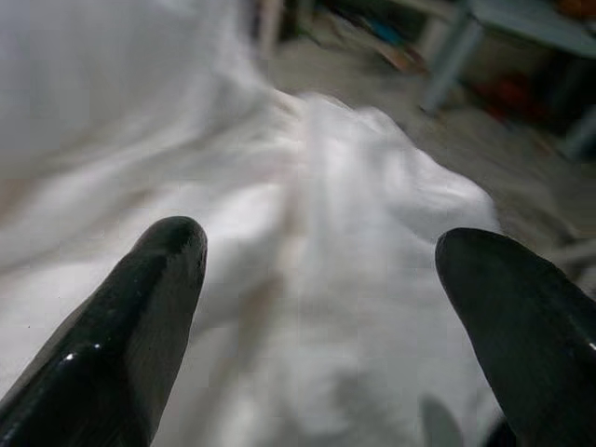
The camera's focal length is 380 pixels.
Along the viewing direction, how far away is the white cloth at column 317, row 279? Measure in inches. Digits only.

5.9

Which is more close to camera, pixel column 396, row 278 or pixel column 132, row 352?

pixel column 132, row 352

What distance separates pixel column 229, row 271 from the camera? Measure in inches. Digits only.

5.6

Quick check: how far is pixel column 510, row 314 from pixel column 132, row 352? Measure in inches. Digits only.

2.7

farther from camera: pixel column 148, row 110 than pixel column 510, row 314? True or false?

True.

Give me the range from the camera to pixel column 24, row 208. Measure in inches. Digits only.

6.0

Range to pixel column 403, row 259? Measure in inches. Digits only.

6.6

